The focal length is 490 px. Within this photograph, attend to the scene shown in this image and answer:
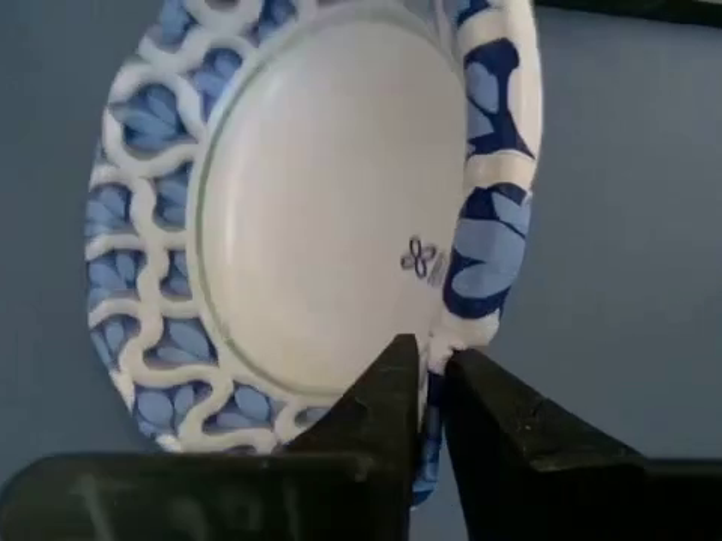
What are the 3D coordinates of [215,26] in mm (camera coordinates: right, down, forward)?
(-49, -83, 168)

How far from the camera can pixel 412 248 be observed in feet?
0.450

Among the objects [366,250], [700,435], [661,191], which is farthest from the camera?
[661,191]

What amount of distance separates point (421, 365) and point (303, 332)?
0.067 metres

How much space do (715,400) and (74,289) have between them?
28.7 cm

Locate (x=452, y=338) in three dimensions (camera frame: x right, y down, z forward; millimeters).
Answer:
(18, 13, 94)

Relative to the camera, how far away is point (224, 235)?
0.173 metres

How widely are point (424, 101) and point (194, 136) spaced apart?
8.5 cm

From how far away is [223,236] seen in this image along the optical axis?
173mm

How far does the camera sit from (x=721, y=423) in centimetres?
20.9

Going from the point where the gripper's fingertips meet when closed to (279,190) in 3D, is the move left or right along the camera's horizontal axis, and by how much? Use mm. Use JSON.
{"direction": "left", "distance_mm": 43}

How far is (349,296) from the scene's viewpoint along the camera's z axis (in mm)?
150

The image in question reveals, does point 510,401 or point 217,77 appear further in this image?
point 217,77

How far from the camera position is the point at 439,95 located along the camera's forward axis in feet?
0.436

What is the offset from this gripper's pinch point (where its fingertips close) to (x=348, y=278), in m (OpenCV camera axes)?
(-0.020, -0.017, 0.043)

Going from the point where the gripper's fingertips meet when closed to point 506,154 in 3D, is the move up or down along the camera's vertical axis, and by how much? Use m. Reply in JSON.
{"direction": "up", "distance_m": 0.040}

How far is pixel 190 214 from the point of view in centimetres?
17.5

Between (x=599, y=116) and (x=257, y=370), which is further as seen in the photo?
(x=599, y=116)

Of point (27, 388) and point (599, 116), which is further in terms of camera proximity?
point (599, 116)

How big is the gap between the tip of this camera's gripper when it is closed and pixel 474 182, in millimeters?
40

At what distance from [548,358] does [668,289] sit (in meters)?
0.087

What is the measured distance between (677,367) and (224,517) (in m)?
0.246

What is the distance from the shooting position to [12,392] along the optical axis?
184 mm

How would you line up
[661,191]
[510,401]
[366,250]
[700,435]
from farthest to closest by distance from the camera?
[661,191] > [700,435] > [366,250] > [510,401]

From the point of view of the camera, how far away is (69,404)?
185mm

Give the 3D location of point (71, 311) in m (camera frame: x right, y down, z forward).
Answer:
(-0.118, 0.017, 0.204)

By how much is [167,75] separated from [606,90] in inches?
11.25
